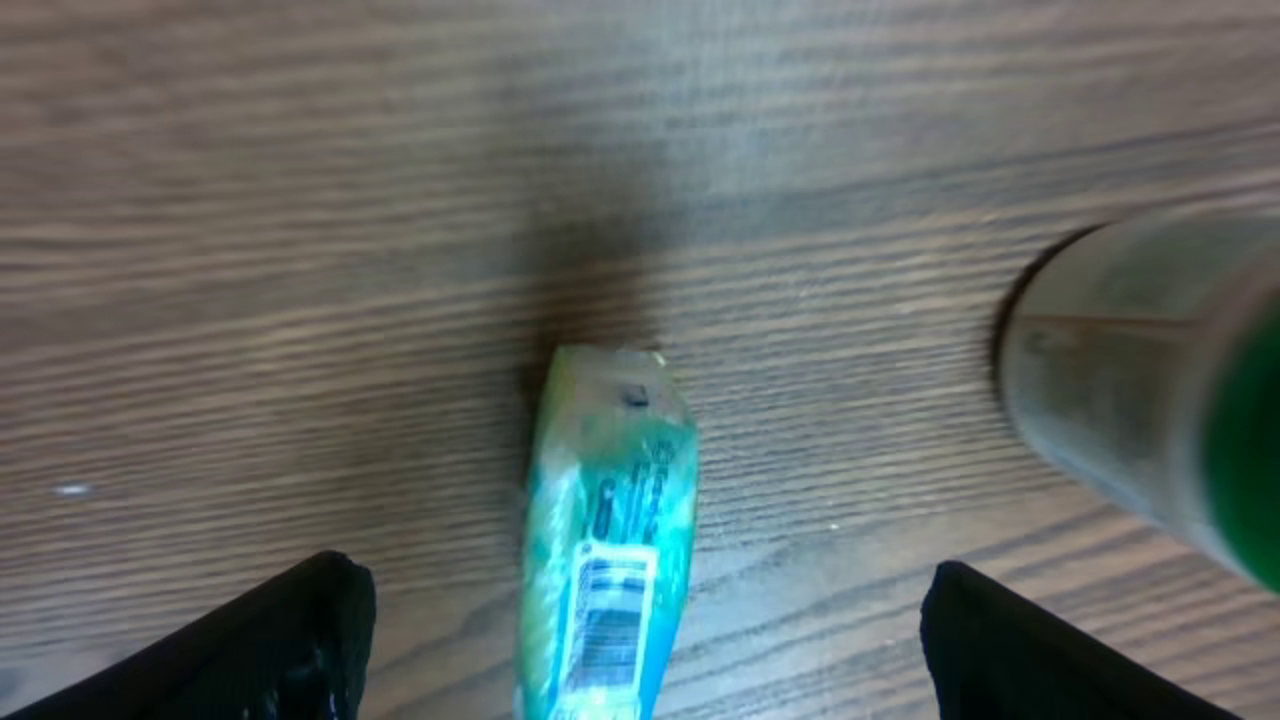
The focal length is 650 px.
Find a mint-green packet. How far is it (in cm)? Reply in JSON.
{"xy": [615, 441], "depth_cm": 11.1}
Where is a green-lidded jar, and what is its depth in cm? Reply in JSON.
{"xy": [1141, 337], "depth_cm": 12.0}
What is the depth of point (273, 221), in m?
0.150
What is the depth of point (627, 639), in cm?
12.1
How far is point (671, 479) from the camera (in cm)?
11.2
